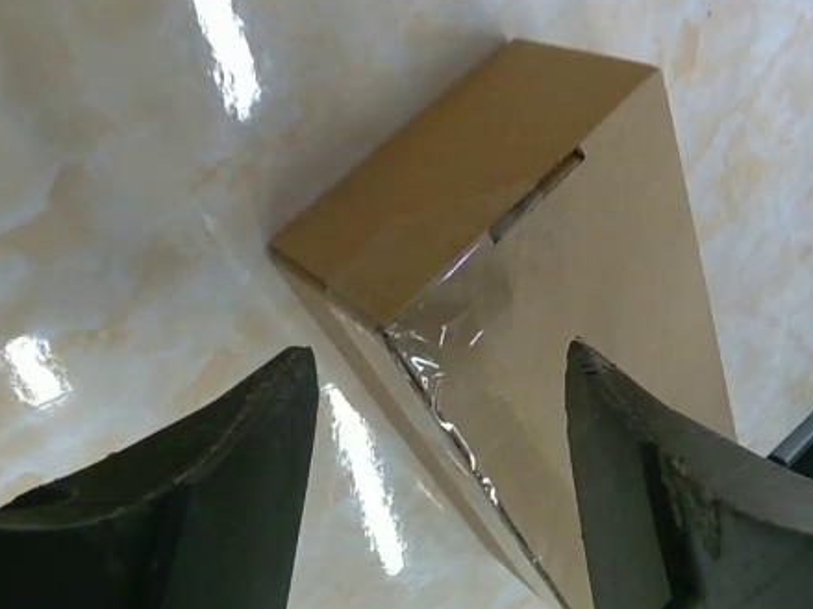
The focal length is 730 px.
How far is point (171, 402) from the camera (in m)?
0.178
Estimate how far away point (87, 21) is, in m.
0.139
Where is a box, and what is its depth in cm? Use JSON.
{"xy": [517, 224], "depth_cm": 15.8}
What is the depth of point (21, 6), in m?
0.131
